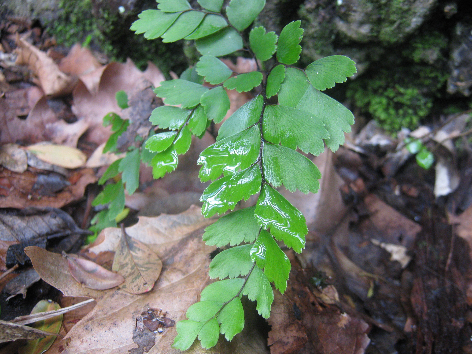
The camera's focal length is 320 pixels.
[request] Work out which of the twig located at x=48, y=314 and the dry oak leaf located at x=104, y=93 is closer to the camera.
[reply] the twig
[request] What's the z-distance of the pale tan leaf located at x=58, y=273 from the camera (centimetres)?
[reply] 17.3 centimetres
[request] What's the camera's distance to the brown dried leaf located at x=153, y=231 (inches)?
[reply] 7.8 inches
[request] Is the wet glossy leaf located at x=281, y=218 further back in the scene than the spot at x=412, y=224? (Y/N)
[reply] N
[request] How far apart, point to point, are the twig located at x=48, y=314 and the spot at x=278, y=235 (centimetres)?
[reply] 12.6 centimetres
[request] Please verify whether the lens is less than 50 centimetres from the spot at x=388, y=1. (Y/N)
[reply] Y
